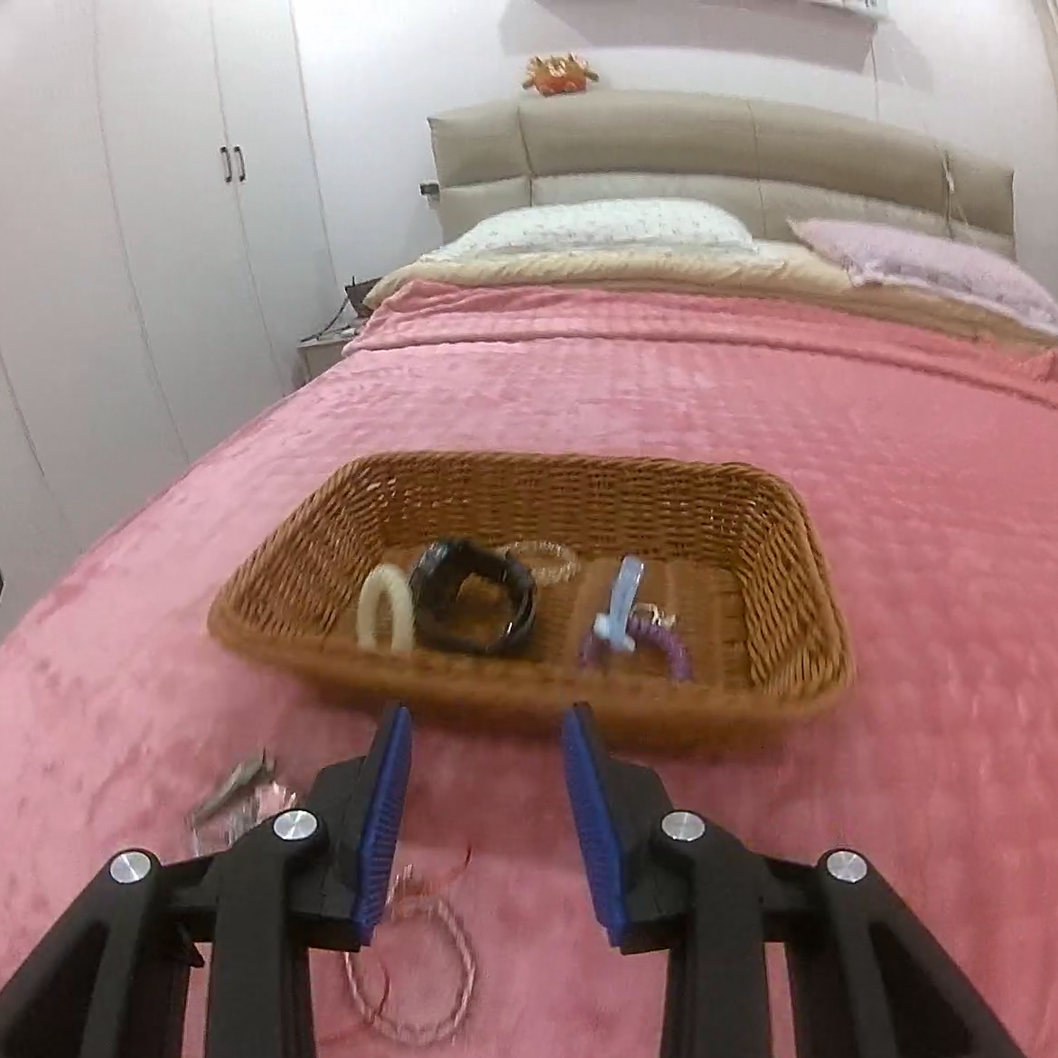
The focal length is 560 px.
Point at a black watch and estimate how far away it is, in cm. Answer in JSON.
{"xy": [449, 560], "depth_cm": 27.2}
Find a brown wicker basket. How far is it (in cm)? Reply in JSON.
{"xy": [725, 544], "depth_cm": 31.6}
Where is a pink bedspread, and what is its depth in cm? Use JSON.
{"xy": [38, 781], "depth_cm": 24.1}
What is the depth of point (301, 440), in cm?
60.0
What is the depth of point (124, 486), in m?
1.11
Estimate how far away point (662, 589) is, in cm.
30.6
